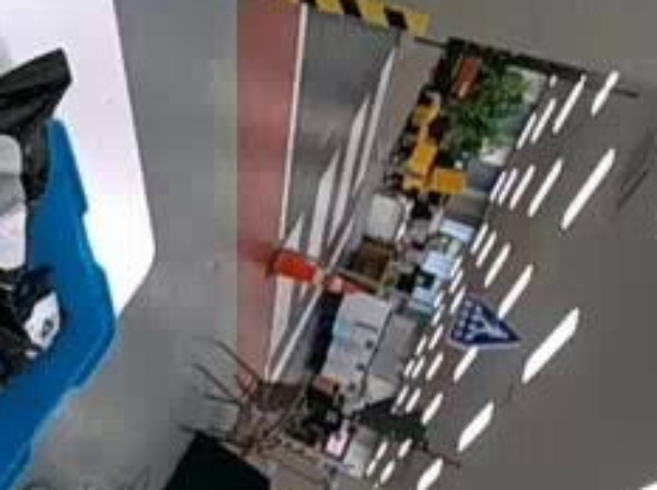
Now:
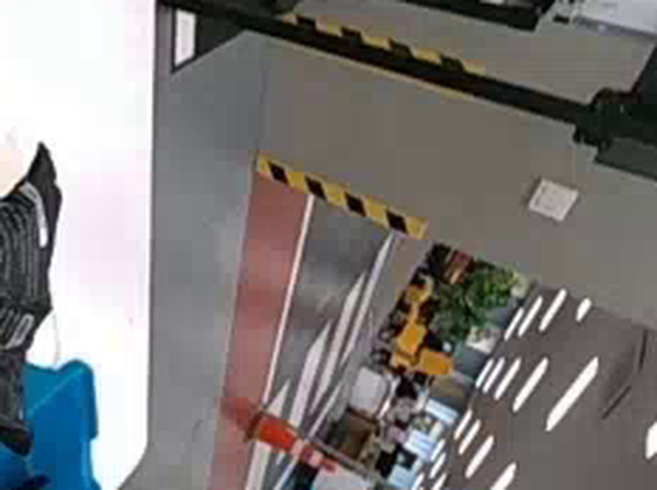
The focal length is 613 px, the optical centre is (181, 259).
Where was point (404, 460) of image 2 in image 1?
[424, 281]
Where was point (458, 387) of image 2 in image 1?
[472, 203]
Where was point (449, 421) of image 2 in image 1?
[465, 237]
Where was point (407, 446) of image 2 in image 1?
[425, 267]
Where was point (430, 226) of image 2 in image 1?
[431, 19]
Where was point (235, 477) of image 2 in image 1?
[262, 317]
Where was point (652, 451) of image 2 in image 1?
out of view
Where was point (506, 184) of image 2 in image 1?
out of view
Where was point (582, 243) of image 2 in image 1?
[598, 7]
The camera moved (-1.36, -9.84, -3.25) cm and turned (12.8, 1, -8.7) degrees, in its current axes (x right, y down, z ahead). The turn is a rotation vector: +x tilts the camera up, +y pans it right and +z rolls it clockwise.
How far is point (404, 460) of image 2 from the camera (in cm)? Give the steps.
In image 1: (424, 281)
Lens distortion: small
Without the rotation = (424, 281) rotated by (-12.8, -1, 8.7) degrees = (404, 458)
Parallax in y = 458 - 460 = -2 px, too small to triangulate
Depth by eye: about 951.1 cm
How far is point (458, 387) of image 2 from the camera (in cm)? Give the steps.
In image 1: (472, 203)
Lens distortion: small
Without the rotation = (472, 203) rotated by (-12.8, -1, 8.7) degrees = (457, 384)
Parallax in y = 384 - 387 = -3 px, too small to triangulate
Depth by eye: about 998.7 cm
